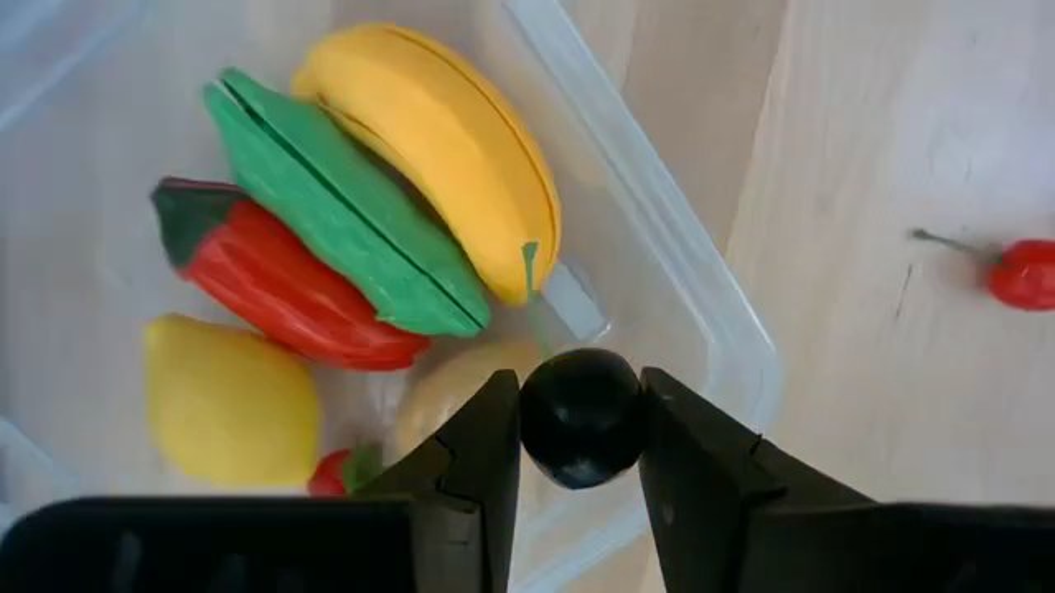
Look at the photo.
Query: If you flipped this picture across its vertical axis, on which side of the yellow banana would the lemon be: left or right?
Result: right
Query: Reading the photo row by row from the top, which of the green pod or the lemon would you reach first?
Result: the green pod
Query: Supposing the image were spun a quarter turn four times, would the yellow banana lie to the left or right of the lemon?
Result: right
Query: Should a planner that only sees the right half of the picture be able to grasp the green pod?
Result: no
Query: Reading the photo row by row from the top, which of the lemon or the red pepper at <282, 289> would you reach first?
Result: the red pepper
